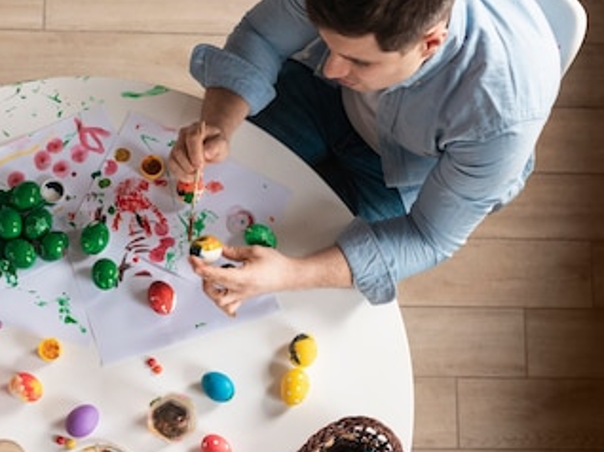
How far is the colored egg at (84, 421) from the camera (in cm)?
125.6
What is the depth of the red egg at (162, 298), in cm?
129.7
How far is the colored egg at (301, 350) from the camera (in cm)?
128.6
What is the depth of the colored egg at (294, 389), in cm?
128.3
